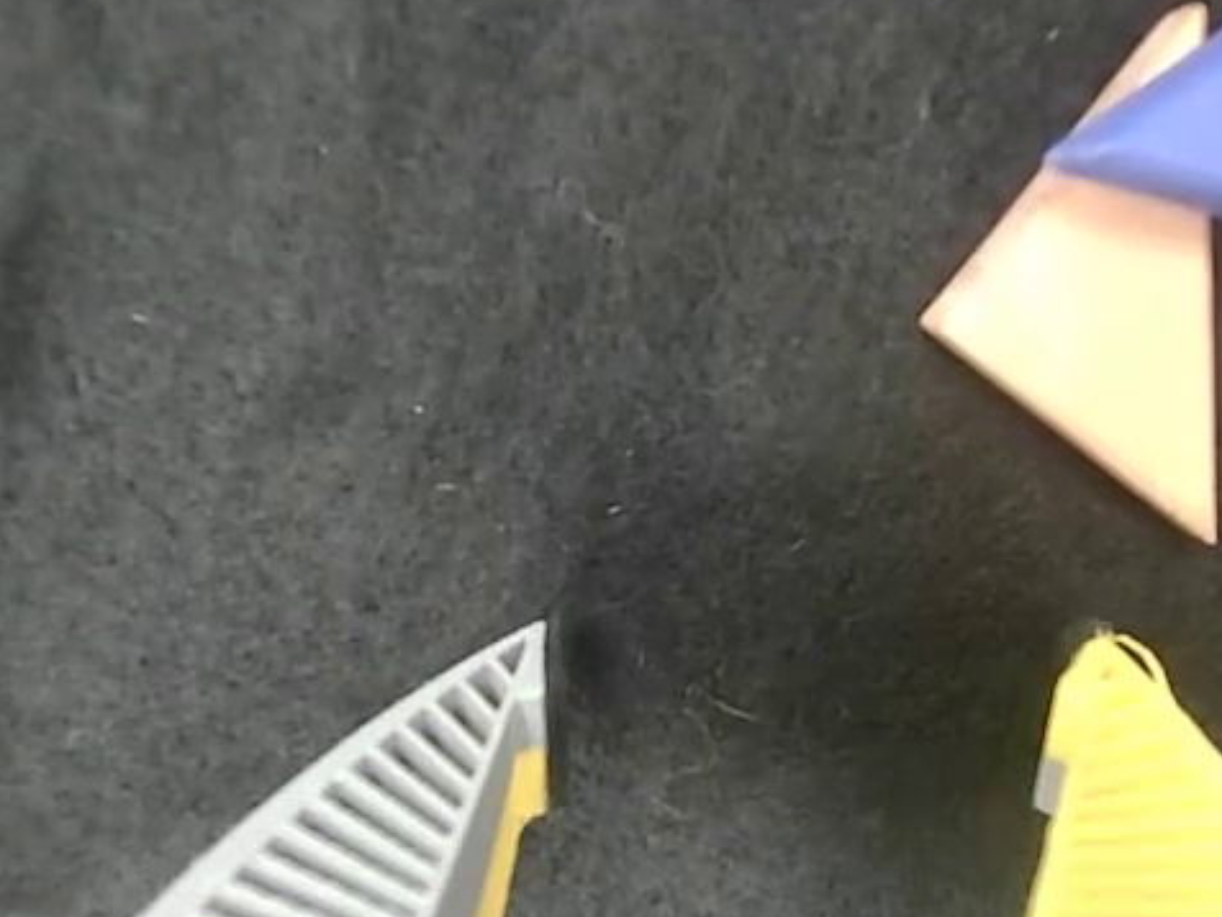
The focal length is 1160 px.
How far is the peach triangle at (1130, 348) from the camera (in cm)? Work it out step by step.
Physical size ≈ 2.1 cm
Endpoints: (1065, 432), (1208, 248)
Apparent size = √((1208 − 1065)² + (432 − 248)²) = 233 px
Depth = focal length × physical size ÷ apparent size = 1160 × 2.1 ÷ 233 = 10.5 cm
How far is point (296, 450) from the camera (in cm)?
12.4
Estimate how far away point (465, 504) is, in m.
0.125
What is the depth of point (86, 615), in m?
0.130
